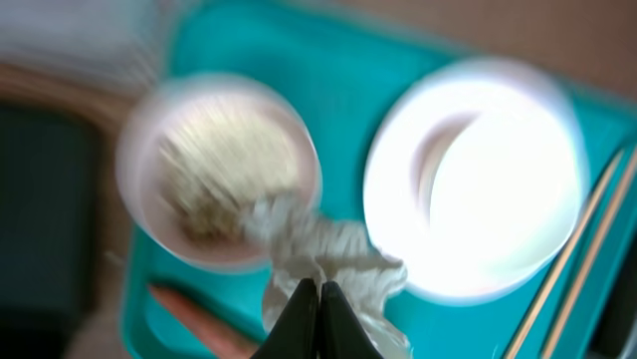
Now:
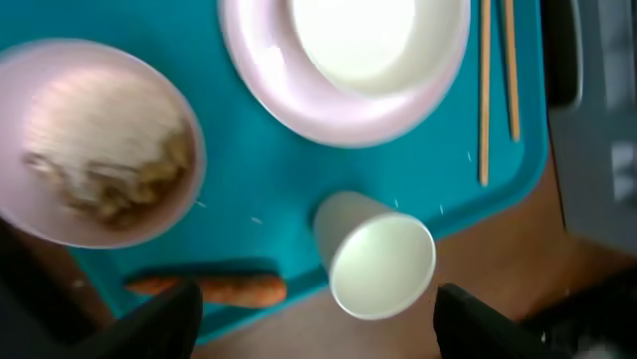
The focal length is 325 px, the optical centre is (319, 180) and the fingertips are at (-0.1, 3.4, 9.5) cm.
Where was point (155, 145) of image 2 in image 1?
[264, 192]
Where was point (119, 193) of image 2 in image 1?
[213, 216]
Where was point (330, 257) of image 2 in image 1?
out of view
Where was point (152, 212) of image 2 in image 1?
[225, 248]
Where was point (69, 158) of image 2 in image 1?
[194, 161]
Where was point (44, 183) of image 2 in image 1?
[159, 168]
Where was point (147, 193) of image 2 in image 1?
[231, 228]
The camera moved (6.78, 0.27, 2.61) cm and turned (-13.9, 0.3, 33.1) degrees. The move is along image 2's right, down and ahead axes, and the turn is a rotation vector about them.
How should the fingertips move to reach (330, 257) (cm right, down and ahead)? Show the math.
Match in image 1: out of view, so can't triangulate
Depth ≈ 21.2 cm
Right of the camera = (x − centre x) × depth / focal length = (330 − 319) × 21.2 / 325 = 0.7 cm
Down from the camera = (y − centre y) × depth / focal length = (257 − 180) × 21.2 / 325 = 5.0 cm
Offset = (right, down, depth) − fingertips = (0.7, 5.0, 21.2) − (-0.1, 3.4, 9.5) = (0.8, 1.6, 11.7) cm
Between the fingers? no
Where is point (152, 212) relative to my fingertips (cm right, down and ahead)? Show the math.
Match in image 1: (225, 248)
Lens distortion: small
With the camera's turn undone = (225, 248) rotated by (13.9, -0.3, -33.1) degrees = (256, 211)
Disparity in x = 256 − 152 = 104 px
Pixels from centre = 256 − 319 = -63 px
Depth = (focal length × move right − pixels from centre × move ahead) / disparity = (325 × 6.78 − (-63) × 2.61) / 104 = (2203.5 − (-164.43)) / 104 = 2367.93 / 104 = 22.8 cm
Right of the camera ≈ -11.9 cm
Down from the camera ≈ 2.3 cm
Offset = (right, down, depth) − fingertips = (-11.9, 2.3, 22.8) − (-0.1, 3.4, 9.5) = (-11.8, -1.1, 13.3) cm
Between the fingers? no
